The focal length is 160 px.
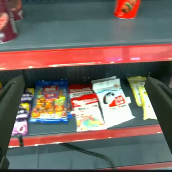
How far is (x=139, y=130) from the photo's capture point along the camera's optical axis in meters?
0.72

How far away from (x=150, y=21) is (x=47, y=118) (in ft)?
1.70

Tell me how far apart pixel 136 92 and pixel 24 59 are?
62.2 cm

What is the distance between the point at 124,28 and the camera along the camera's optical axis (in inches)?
17.27

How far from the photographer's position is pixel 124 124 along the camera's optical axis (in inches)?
27.82

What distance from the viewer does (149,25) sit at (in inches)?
18.17

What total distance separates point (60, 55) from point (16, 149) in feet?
2.80

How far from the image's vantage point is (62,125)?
26.52 inches

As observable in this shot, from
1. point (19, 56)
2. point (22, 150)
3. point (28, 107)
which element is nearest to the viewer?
point (19, 56)

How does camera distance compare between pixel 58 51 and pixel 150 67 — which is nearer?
pixel 58 51

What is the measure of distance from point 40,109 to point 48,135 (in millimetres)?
125

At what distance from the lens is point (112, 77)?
852 millimetres

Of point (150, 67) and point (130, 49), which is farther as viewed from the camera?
point (150, 67)

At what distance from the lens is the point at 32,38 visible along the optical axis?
0.39 metres

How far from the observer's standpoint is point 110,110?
71.3cm

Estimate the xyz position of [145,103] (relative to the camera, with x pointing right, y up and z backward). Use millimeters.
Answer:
(278, -83, -765)

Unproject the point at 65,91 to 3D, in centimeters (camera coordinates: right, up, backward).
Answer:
(-10.5, -2.8, -77.5)

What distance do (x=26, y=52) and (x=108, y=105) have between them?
1.539 ft

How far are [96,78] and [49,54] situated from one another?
0.53 metres

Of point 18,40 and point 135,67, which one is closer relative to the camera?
point 18,40

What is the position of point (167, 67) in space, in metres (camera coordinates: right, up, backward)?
(0.435, 0.098, -0.883)

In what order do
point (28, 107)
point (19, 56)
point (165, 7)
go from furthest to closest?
point (28, 107) > point (165, 7) > point (19, 56)

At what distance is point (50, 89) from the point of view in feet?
2.48
